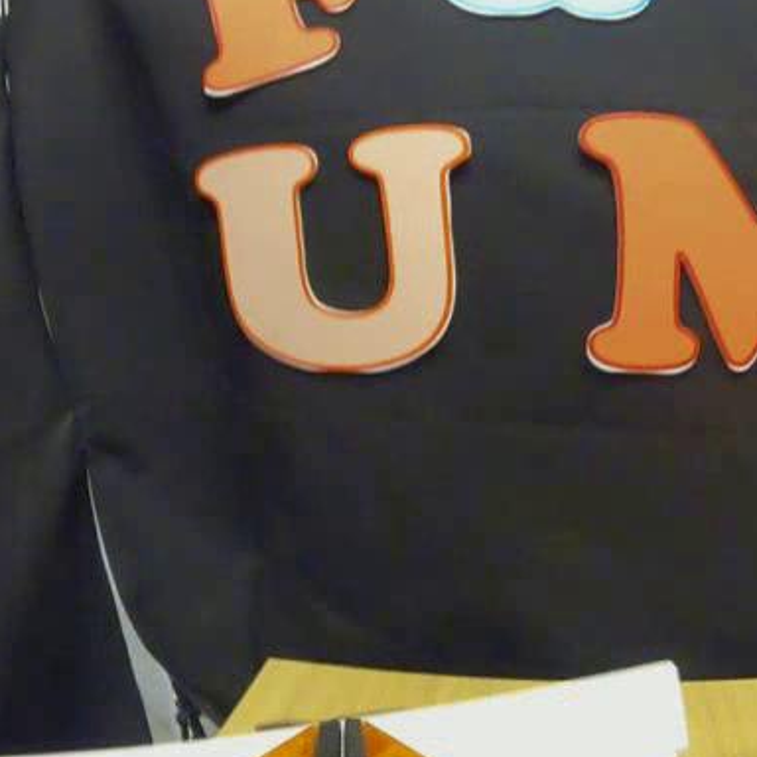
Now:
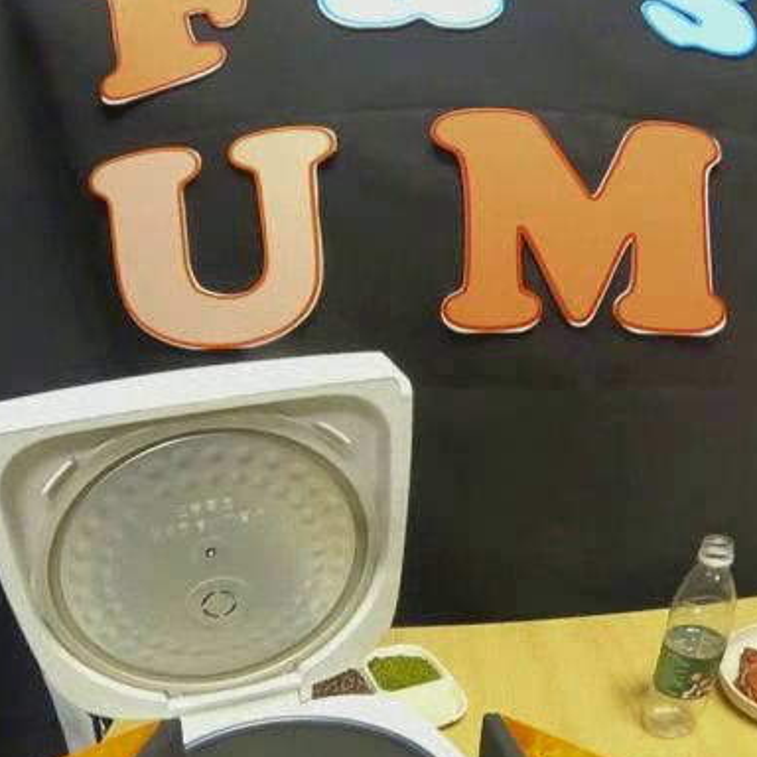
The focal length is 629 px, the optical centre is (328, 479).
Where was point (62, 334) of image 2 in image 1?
[169, 347]
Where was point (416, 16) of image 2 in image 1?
[553, 4]
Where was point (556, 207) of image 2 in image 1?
[720, 232]
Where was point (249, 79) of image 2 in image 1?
[367, 71]
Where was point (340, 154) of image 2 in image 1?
[475, 159]
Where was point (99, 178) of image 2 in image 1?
[206, 177]
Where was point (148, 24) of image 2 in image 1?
[251, 8]
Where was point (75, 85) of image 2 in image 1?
[176, 74]
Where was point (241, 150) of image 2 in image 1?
[363, 151]
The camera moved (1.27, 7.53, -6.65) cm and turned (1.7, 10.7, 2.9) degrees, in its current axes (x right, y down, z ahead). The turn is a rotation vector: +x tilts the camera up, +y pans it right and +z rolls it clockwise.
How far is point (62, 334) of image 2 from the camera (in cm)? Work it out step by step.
Same point in image 1: (169, 347)
Lens distortion: too large to triangulate
Estimated depth ~ 90.1 cm
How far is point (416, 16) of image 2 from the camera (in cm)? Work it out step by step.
Same point in image 1: (553, 4)
Lens distortion: too large to triangulate
Estimated depth ~ 58.9 cm
